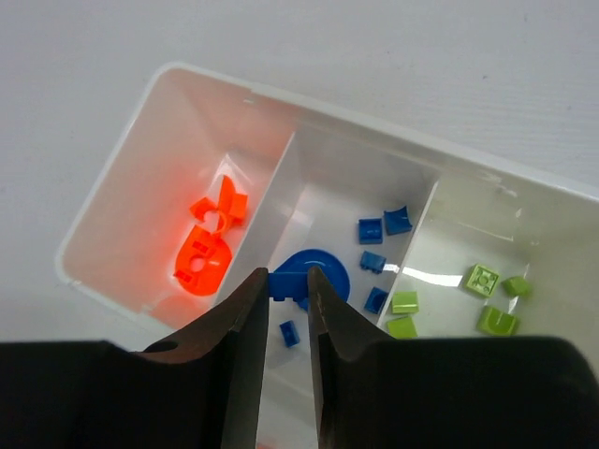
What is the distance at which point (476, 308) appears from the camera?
23.7cm

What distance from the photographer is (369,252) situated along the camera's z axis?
257mm

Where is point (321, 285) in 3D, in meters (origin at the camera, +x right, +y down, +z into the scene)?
(0.006, 0.019, 0.119)

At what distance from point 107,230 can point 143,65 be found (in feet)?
0.64

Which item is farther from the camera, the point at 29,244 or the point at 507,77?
the point at 29,244

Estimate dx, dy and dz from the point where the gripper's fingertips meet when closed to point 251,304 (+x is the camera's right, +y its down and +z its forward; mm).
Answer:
(-9, 2, -47)

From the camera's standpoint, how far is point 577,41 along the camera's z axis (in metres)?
0.27

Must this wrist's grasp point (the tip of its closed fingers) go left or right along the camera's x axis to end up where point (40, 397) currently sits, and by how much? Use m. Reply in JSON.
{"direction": "left", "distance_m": 0.017}

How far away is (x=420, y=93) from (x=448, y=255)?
12.8cm

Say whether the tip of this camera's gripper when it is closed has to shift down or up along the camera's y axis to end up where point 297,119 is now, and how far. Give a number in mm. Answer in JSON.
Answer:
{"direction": "up", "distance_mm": 80}

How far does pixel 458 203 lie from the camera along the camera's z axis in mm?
215

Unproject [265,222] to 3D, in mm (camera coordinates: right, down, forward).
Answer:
(-22, -3, 229)

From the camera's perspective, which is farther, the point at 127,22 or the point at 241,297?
the point at 127,22

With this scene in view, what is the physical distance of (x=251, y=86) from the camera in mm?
203

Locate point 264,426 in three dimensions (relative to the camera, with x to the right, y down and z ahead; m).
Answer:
(-0.025, 0.135, 0.250)

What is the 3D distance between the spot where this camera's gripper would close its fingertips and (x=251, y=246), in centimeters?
7.9

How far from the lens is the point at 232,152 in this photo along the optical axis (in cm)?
29.8

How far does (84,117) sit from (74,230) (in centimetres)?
18.7

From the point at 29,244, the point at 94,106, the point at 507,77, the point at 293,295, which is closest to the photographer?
the point at 293,295

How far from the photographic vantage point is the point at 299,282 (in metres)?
0.14

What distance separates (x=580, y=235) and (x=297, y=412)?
0.649 feet

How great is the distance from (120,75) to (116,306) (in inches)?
9.87

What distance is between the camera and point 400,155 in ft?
0.64

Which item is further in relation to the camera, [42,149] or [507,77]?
[42,149]

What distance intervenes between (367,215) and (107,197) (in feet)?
0.55

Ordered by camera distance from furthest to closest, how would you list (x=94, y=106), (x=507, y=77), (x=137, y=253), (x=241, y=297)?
1. (x=94, y=106)
2. (x=507, y=77)
3. (x=137, y=253)
4. (x=241, y=297)

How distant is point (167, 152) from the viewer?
24.5 cm
